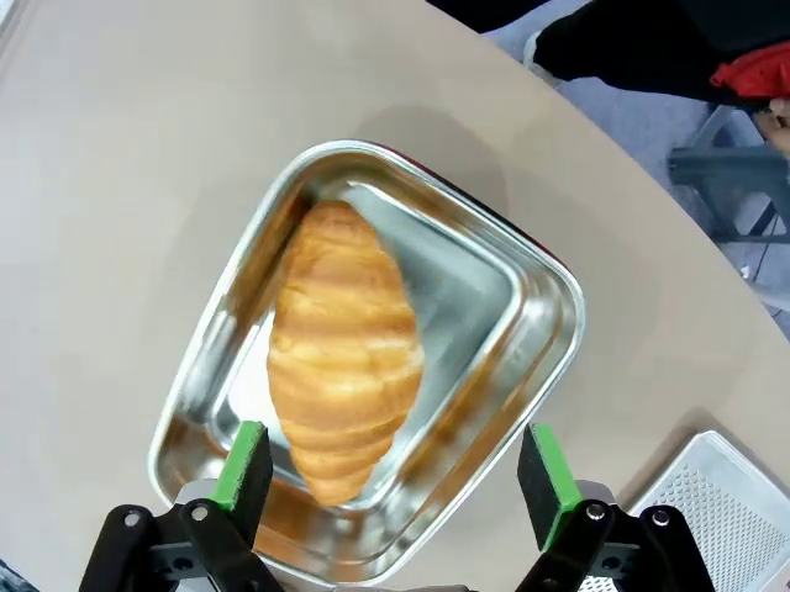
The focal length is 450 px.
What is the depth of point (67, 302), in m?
0.21
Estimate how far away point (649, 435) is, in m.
0.23
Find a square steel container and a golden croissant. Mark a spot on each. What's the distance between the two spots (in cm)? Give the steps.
Square steel container: at (543, 323), depth ≈ 18.3 cm
Golden croissant: at (342, 347), depth ≈ 17.1 cm
Offset in the image plane ≈ 8.4 cm
Depth offset = 18.3 − 17.1 = 1.2 cm
Total distance = √(offset in the image plane² + depth offset²) = √(8.4² + 1.2²) = 8.5 cm
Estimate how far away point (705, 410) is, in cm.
23.2
